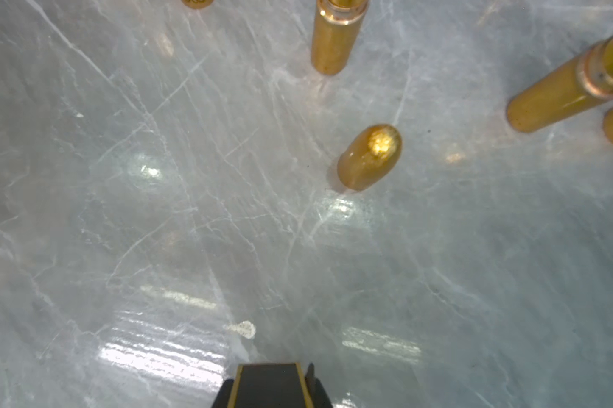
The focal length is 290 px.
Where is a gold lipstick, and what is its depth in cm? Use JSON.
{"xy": [341, 9], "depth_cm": 10.1}
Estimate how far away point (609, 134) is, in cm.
12.9
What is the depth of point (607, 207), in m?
0.130
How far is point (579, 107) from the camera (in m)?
0.108
